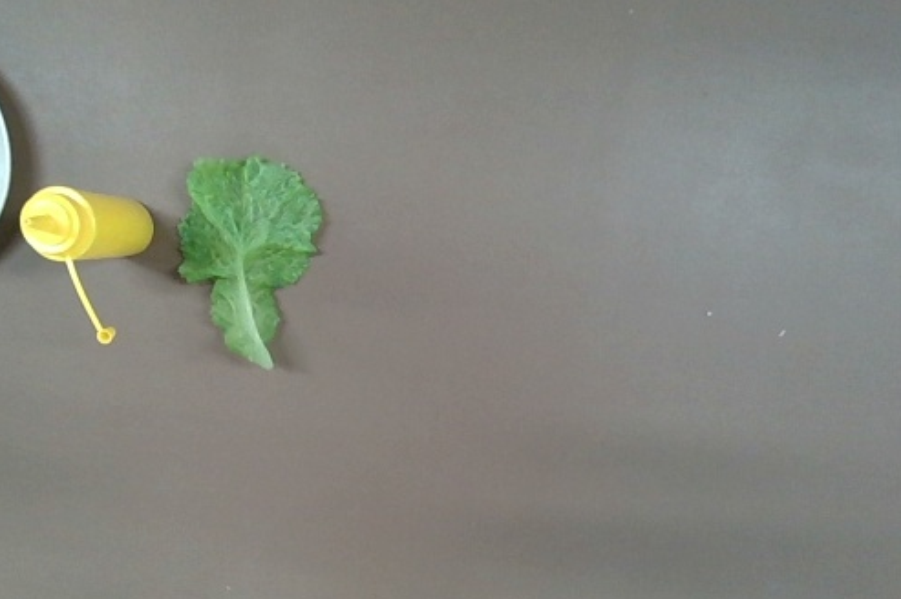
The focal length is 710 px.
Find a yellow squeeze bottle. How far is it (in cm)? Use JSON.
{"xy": [74, 225], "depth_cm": 44.7}
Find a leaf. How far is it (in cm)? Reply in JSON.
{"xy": [247, 231], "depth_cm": 57.1}
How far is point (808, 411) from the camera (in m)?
0.608
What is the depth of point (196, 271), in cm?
58.1
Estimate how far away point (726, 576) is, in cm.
64.1
